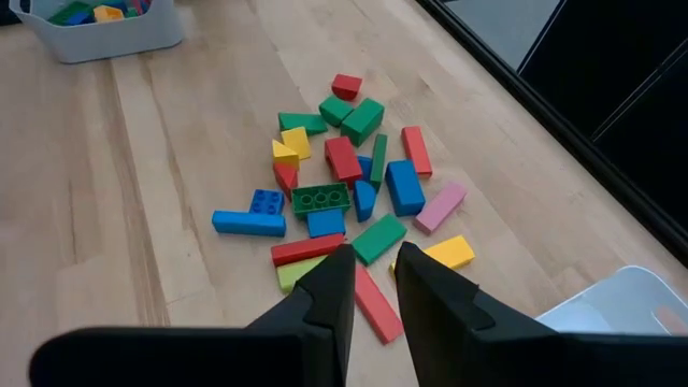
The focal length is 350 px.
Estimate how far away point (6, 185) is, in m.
0.40
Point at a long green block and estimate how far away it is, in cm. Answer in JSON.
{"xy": [381, 139], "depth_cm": 44.2}
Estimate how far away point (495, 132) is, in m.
0.49
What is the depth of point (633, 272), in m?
0.31
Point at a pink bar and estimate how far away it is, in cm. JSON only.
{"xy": [441, 208], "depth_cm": 40.4}
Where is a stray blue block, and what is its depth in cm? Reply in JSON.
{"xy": [406, 197], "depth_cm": 39.0}
